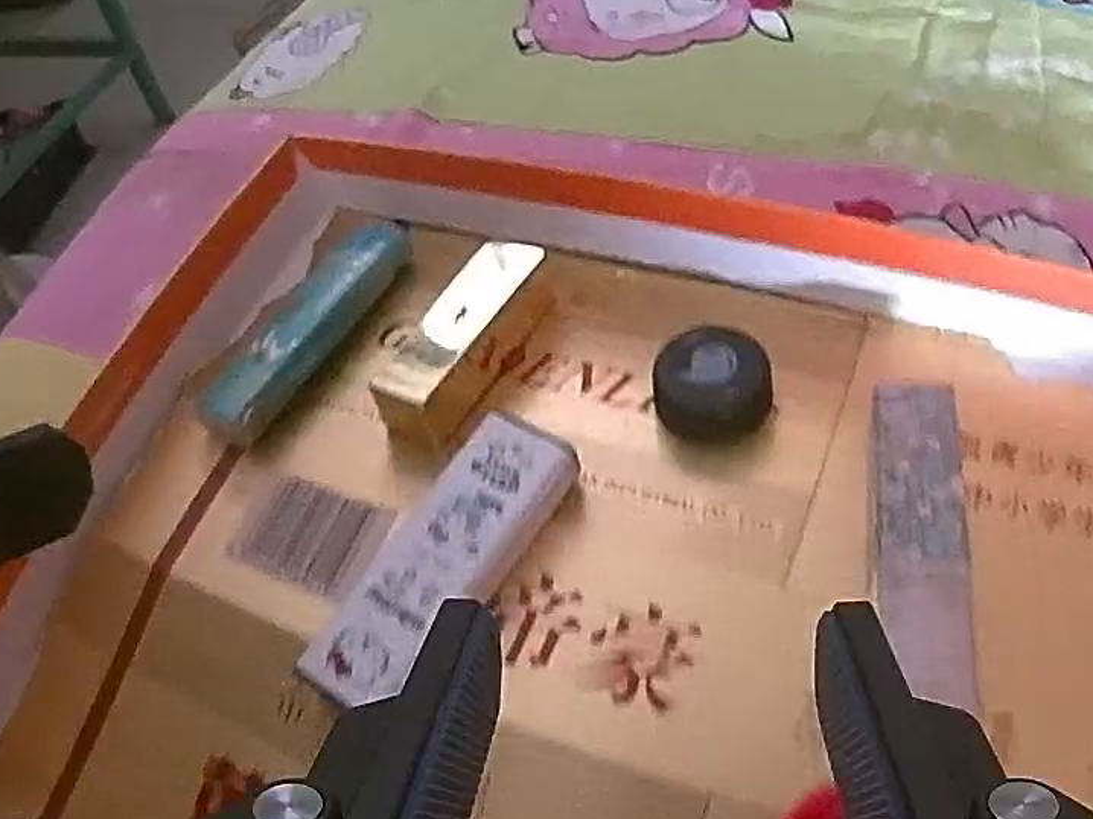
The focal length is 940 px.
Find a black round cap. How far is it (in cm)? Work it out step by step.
Pixel: (711, 379)
Edge pixels: (653, 382), (772, 382)
Size in the image = 772 − 653 = 119 px
True size ≈ 2.9 cm
Depth = focal length × true size / size in the image = 940 × 2.9 / 119 = 22.9 cm
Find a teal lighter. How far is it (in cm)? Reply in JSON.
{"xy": [356, 270], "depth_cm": 26.4}
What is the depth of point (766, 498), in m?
0.219
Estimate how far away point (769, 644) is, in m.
0.195
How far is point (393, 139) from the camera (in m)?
0.324
